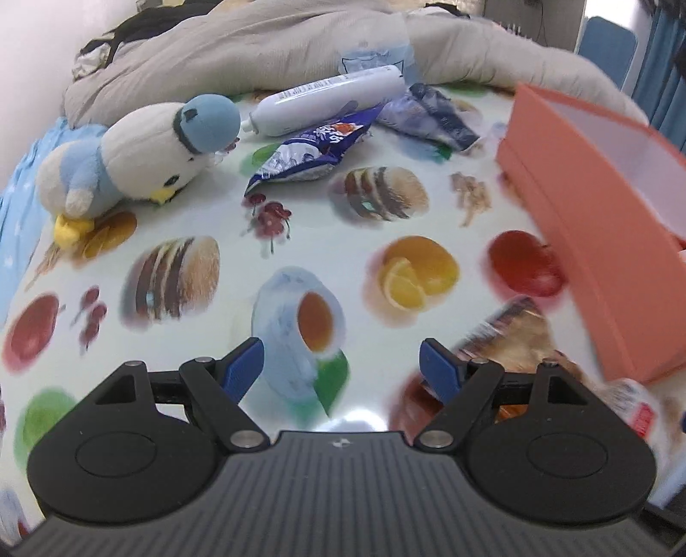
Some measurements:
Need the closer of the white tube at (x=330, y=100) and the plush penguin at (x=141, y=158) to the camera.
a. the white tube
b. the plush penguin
b
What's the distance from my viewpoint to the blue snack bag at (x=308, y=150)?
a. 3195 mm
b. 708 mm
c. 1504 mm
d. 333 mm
d
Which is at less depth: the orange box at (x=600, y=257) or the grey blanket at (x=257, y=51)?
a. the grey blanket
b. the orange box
b
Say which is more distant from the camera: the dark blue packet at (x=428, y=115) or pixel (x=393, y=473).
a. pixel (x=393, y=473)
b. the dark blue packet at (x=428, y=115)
b
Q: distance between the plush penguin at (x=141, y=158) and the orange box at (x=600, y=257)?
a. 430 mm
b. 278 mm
a
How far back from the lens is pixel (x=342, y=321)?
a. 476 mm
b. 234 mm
b
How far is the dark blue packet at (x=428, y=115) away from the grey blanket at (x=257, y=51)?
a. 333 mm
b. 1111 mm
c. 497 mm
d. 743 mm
a
